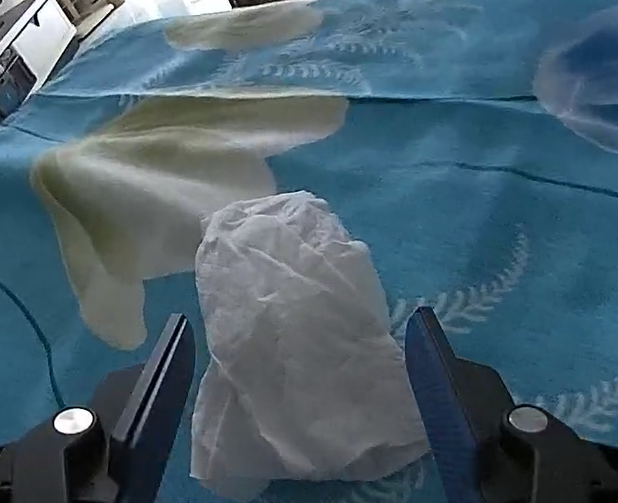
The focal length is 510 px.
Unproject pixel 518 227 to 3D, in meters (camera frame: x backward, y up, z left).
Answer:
(-0.147, 0.006, -0.064)

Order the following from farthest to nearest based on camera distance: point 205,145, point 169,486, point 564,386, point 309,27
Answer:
point 309,27
point 205,145
point 169,486
point 564,386

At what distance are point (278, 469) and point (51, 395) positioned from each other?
102mm

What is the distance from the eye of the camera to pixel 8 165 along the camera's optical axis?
25.5 cm

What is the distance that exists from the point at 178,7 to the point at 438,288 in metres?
2.663

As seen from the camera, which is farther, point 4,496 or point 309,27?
point 309,27

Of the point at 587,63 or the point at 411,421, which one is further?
the point at 587,63

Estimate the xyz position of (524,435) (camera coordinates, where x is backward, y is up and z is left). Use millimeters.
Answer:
(-73, -30, -34)

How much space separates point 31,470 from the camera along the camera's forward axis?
0.067m

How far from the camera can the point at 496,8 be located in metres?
0.214

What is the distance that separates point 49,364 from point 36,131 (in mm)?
188

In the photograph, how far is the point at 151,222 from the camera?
0.200 meters

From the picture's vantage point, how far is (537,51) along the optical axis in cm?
18.9

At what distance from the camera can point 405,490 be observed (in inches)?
4.57

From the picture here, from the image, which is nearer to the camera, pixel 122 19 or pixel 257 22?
pixel 257 22

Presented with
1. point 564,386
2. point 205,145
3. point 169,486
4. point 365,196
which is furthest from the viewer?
point 205,145

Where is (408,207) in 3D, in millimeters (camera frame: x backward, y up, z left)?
(-165, 14, -33)

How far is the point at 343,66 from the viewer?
0.746ft

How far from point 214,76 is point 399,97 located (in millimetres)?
112

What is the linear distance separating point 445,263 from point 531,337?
0.114 feet

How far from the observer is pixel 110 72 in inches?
12.34

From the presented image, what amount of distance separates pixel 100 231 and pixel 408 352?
0.152 meters

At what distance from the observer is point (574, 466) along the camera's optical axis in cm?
6.6
